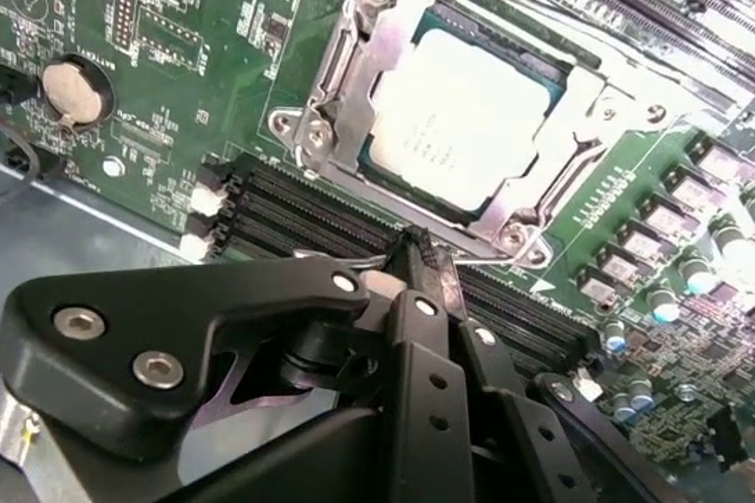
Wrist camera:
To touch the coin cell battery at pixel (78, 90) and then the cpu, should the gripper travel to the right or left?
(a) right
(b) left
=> a
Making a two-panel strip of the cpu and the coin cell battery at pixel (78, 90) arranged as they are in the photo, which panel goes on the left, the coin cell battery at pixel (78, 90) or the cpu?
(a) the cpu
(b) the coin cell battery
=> b
